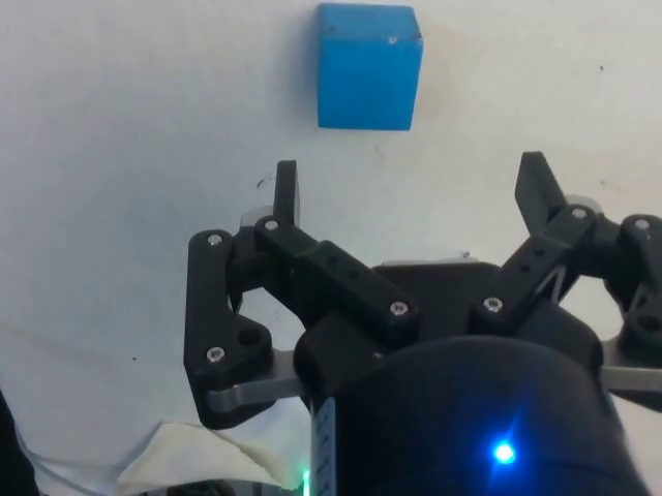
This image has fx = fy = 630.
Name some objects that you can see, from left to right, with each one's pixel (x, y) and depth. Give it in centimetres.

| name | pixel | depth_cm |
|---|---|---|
| white cloth | [273, 448] | 59.6 |
| blue cube | [370, 56] | 31.1 |

